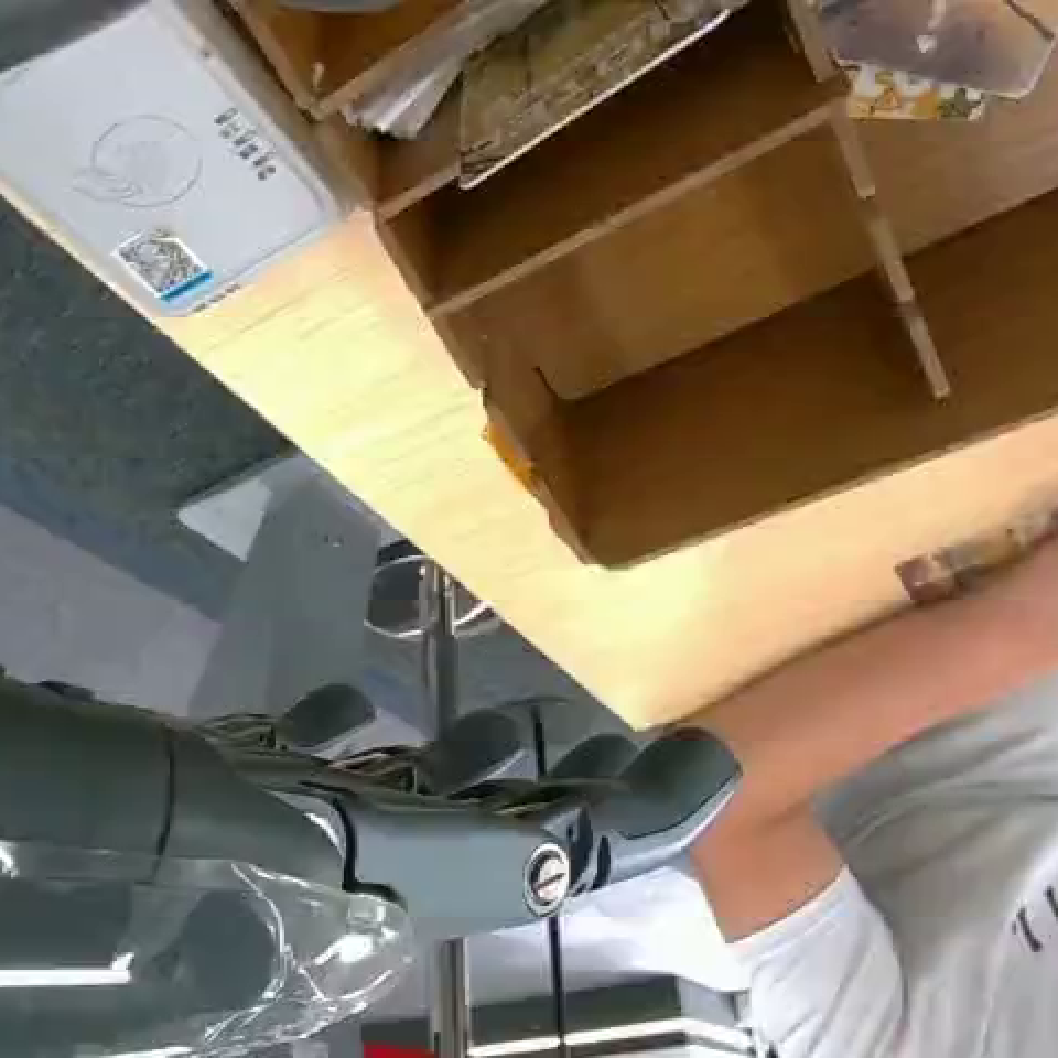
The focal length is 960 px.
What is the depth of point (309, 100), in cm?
21.3
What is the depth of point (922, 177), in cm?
23.9
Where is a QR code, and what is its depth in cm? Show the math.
Position in the image: (157, 254)
Endpoints: (137, 236), (190, 289)
Apparent size = sqrt((190 - 137)^2 + (289 - 236)^2) = 75 px
True size ≈ 2.3 cm
Distance = focal length * true size / apparent size = 960 * 2.3 / 75 = 29.4 cm
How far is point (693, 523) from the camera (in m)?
0.247
